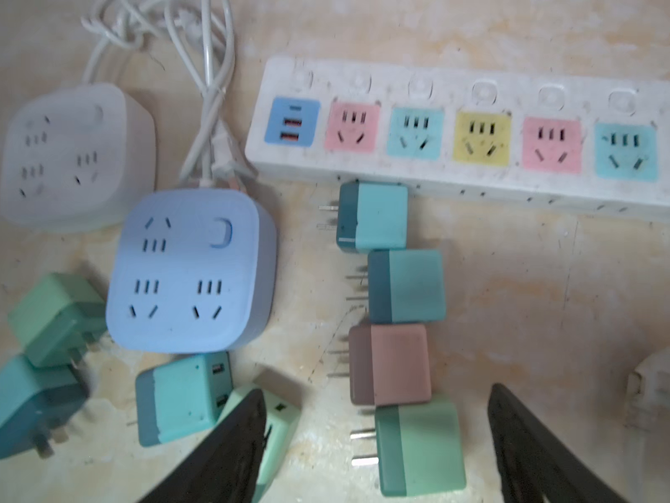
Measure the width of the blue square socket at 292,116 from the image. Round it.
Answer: 3 cm.
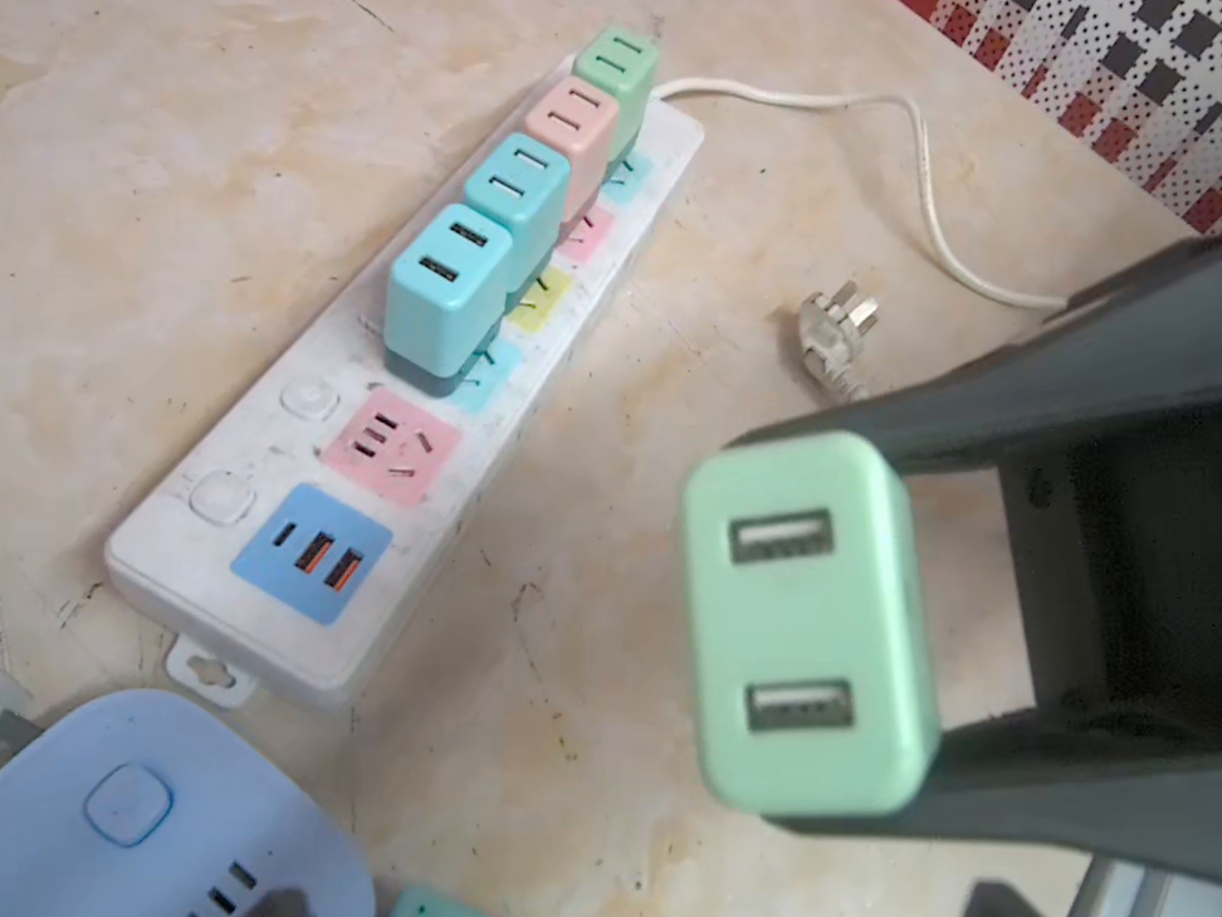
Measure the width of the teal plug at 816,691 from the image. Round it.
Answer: 3 cm.
